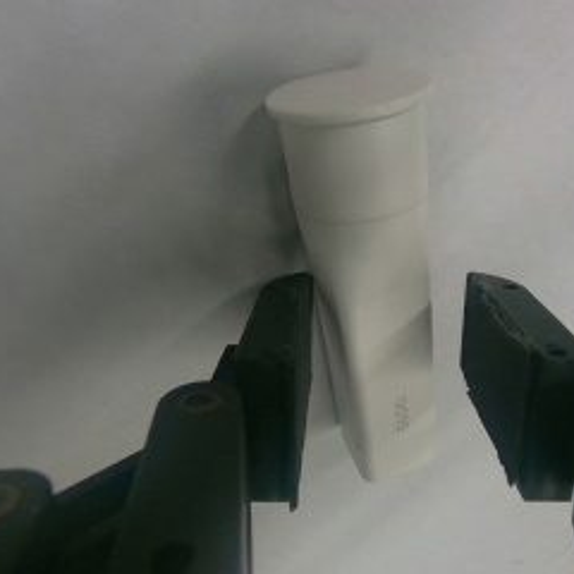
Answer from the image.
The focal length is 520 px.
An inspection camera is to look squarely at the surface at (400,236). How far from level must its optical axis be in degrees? 87
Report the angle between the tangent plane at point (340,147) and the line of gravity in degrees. 60
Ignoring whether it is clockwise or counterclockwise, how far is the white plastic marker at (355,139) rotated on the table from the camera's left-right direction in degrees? 78
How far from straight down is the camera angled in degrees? 31
